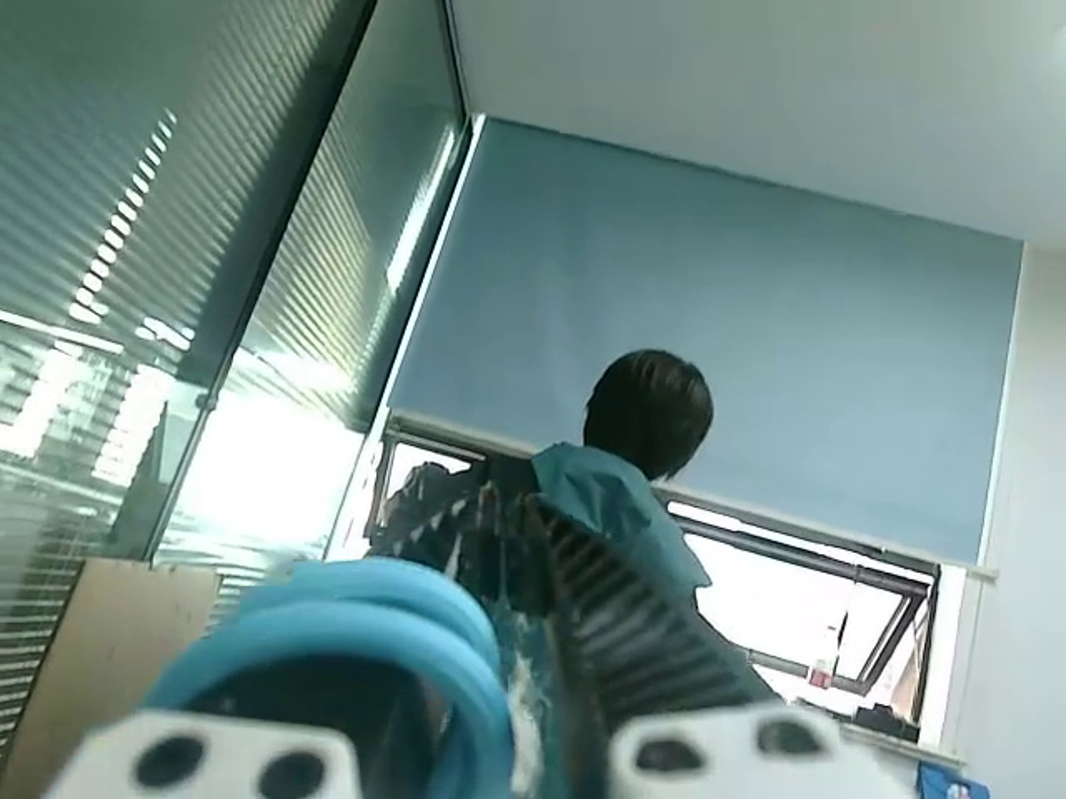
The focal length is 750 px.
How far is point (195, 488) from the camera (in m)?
1.357
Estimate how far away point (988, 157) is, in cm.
184.1
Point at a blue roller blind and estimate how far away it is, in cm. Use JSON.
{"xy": [715, 332], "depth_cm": 214.9}
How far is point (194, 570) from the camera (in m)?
1.410
